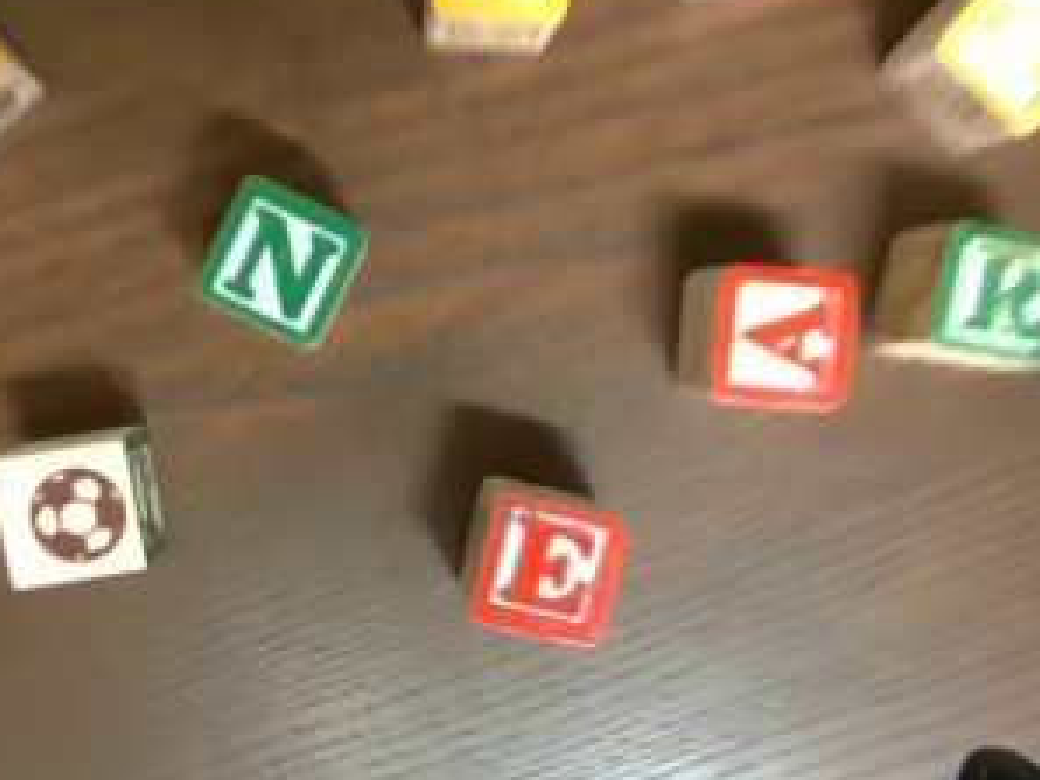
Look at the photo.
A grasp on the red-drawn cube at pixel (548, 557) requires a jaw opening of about 1.3 inches.
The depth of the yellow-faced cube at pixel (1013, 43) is 9.7 inches.
